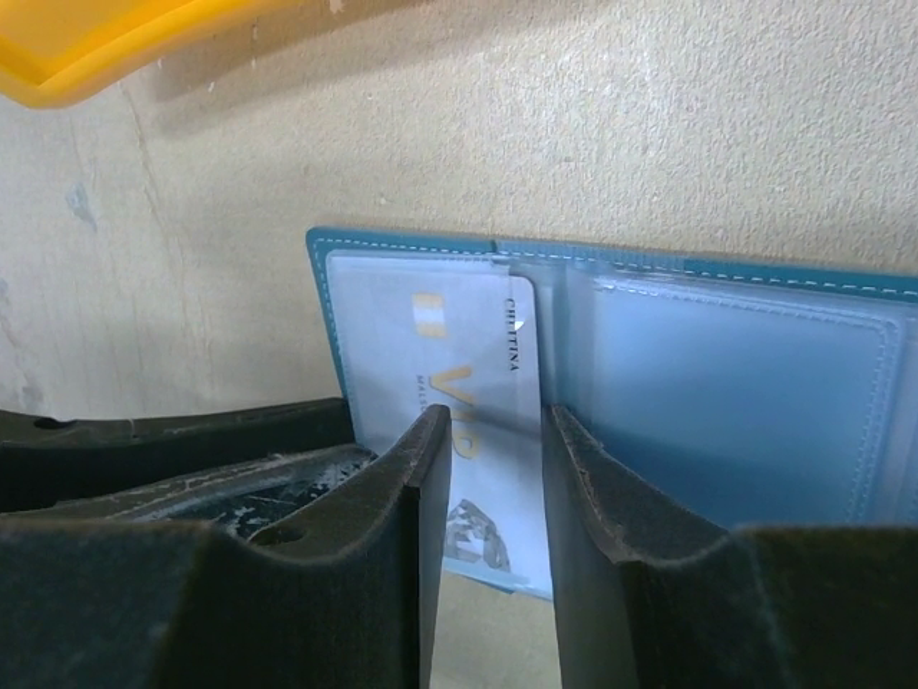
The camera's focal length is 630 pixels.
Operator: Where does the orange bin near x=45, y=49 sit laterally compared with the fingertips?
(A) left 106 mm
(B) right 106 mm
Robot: (A) left 106 mm
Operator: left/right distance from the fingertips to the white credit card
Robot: Left 15 mm.
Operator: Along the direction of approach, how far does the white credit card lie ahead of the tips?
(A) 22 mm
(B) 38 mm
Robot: (A) 22 mm
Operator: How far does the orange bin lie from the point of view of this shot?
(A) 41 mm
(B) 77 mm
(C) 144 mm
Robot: (C) 144 mm
